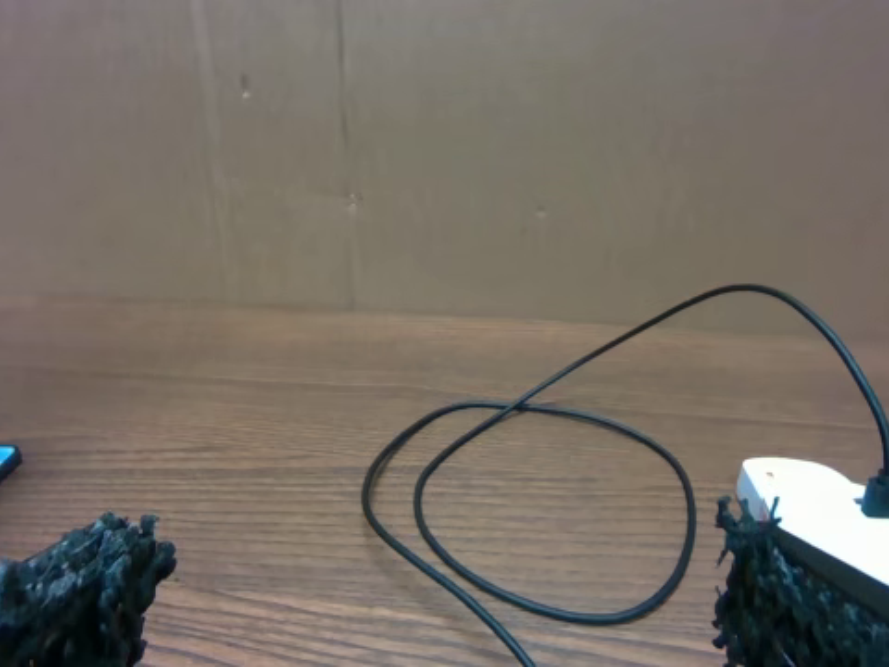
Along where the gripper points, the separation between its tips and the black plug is 5.9 inches.
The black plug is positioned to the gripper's right.
